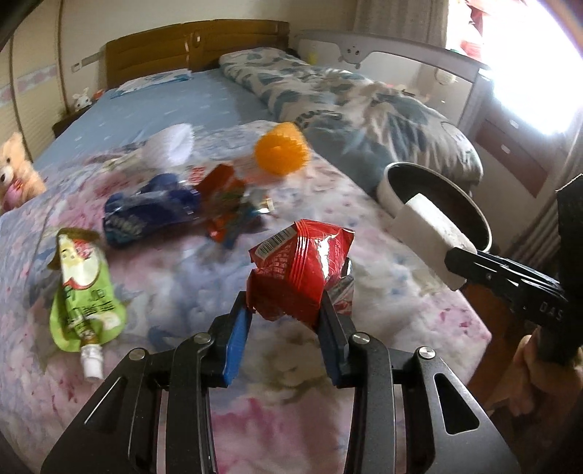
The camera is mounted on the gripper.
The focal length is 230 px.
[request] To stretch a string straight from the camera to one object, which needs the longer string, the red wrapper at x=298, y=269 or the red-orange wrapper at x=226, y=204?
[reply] the red-orange wrapper
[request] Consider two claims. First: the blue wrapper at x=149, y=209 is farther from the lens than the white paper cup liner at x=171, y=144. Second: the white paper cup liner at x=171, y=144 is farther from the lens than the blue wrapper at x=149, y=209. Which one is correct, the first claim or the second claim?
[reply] the second claim
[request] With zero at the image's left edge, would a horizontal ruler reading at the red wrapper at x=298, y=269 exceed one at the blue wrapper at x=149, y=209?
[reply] yes
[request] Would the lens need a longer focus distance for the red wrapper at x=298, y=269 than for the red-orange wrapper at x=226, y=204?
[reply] no
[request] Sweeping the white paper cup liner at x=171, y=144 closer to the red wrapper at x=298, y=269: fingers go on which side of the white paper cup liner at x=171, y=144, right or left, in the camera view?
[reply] left
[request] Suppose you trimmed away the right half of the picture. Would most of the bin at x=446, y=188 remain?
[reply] no
